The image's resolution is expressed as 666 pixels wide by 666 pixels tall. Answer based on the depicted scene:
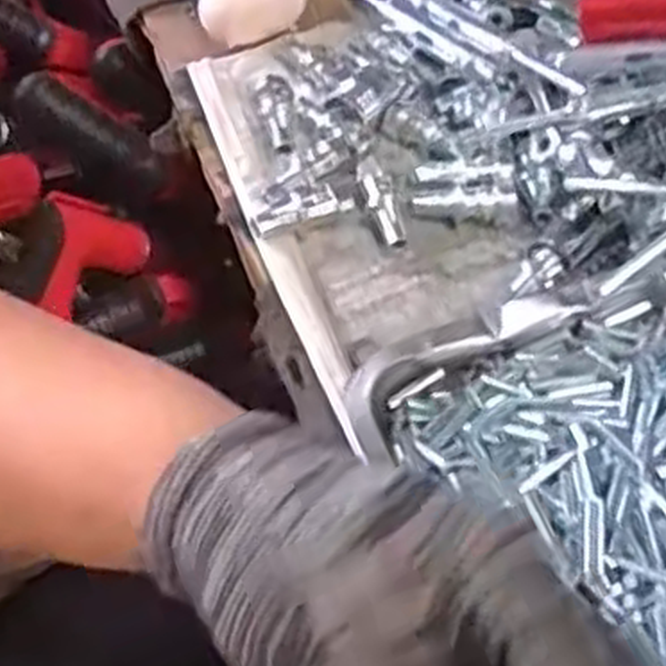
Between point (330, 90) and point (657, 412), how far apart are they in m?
0.245

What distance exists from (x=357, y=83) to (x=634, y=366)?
0.214 metres

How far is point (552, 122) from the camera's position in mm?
511

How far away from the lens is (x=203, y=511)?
0.264 metres

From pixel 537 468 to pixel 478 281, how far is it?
116 mm

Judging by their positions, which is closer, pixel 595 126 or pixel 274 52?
pixel 595 126

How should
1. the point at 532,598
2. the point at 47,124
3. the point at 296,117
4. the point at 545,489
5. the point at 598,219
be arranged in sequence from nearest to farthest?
the point at 532,598 < the point at 545,489 < the point at 598,219 < the point at 296,117 < the point at 47,124

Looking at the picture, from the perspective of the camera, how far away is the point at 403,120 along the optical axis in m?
0.537

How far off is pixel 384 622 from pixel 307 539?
0.087ft

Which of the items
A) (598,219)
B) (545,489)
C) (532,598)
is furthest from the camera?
(598,219)

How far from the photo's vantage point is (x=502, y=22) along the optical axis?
0.574 m

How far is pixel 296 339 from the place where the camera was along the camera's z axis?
482mm

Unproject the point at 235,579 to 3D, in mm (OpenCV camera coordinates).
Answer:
(-24, 59, 253)

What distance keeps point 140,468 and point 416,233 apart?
0.258 metres

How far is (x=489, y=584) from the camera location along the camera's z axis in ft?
0.803

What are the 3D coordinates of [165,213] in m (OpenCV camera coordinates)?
(-0.109, -0.078, 0.655)

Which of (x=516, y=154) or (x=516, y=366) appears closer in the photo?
(x=516, y=366)

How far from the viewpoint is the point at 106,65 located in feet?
2.181

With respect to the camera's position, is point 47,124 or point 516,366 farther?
point 47,124

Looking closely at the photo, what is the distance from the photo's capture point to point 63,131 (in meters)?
0.638

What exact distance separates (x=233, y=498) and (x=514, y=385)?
212 millimetres

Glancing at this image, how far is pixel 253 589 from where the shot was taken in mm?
250

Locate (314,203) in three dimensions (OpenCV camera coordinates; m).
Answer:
(-0.009, -0.066, 0.510)
